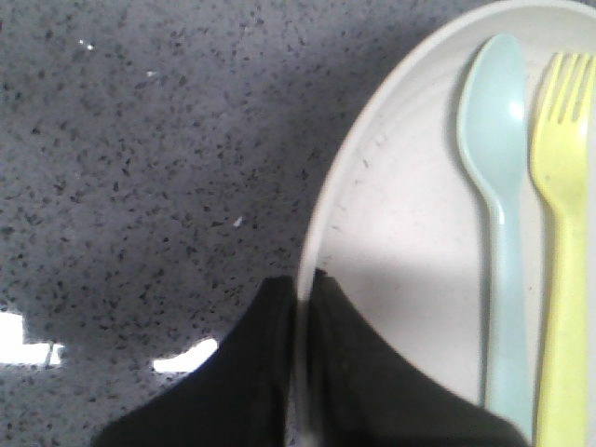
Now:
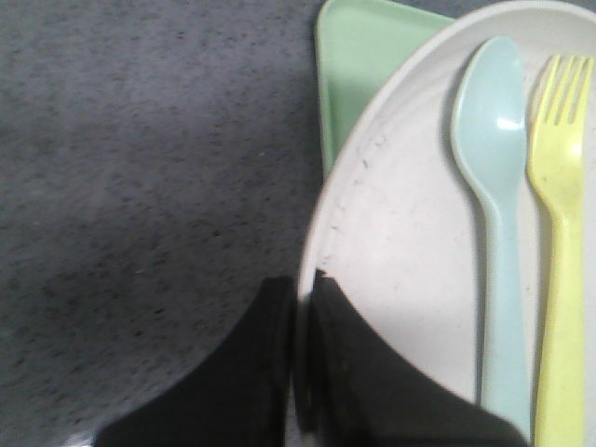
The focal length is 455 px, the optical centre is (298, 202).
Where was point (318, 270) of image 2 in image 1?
moved
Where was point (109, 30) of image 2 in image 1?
out of view
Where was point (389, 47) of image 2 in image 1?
out of view
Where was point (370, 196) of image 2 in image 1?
moved
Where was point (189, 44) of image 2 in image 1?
out of view
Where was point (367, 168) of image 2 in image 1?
moved
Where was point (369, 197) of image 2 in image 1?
moved
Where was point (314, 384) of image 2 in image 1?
on the gripper
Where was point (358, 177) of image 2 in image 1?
moved
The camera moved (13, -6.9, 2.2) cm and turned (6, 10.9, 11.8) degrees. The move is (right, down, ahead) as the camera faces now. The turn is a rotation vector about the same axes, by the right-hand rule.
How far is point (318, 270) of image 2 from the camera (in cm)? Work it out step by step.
Match in image 1: it moved, so can't triangulate
Depth by eye: about 12.2 cm
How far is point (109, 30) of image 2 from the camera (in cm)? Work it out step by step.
Match in image 1: out of view, so can't triangulate
Depth by eye: about 24.5 cm
